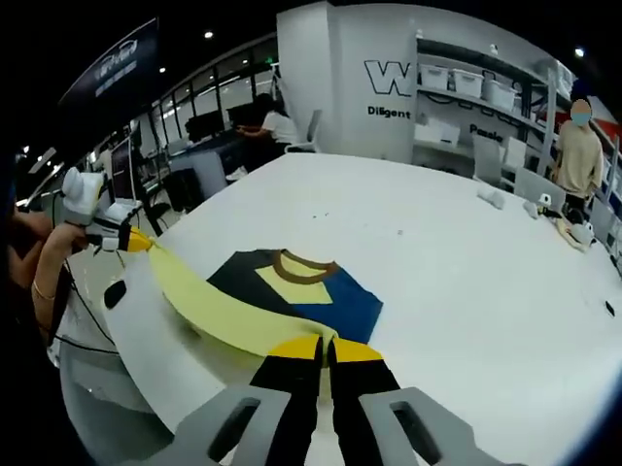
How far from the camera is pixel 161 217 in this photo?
232.3 centimetres

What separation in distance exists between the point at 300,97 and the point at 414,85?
4.433ft

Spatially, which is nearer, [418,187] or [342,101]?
[418,187]

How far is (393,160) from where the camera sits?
2.40 m

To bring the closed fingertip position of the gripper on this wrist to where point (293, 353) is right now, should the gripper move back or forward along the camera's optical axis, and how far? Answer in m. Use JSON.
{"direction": "back", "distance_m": 0.042}

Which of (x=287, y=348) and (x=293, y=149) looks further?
(x=293, y=149)

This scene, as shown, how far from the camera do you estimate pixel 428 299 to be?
0.33 m

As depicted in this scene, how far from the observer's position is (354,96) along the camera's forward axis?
6.755ft

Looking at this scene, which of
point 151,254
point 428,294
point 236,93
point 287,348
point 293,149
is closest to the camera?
point 287,348

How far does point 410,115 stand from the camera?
1947 millimetres

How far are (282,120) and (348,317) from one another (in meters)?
2.09

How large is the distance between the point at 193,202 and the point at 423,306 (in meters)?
2.65

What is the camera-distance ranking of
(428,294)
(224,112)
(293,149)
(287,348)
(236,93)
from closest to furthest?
1. (287,348)
2. (428,294)
3. (293,149)
4. (236,93)
5. (224,112)

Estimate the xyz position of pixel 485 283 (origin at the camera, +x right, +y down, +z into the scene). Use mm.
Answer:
(350, 88, 333)

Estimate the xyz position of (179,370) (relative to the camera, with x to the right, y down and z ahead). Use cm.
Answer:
(-24.3, 21.6, 23.4)

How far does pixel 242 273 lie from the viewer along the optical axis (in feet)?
1.32

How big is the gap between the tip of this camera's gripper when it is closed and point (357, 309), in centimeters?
21.2

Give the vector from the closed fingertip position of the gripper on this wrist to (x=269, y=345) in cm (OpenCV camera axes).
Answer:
(-4.8, 1.6, -0.1)

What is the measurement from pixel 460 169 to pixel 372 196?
2080mm

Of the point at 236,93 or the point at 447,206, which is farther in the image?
the point at 236,93

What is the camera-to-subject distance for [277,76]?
6.037 feet

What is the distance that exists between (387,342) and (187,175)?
2.65 m

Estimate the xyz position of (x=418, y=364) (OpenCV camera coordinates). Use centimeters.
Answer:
(14.2, 18.0, 24.2)

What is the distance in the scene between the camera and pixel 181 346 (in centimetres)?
27.0

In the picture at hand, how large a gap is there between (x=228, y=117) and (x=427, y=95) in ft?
10.91

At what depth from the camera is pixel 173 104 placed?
10.850 ft

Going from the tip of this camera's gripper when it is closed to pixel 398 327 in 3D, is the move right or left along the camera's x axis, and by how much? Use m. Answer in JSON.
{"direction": "right", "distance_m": 0.112}
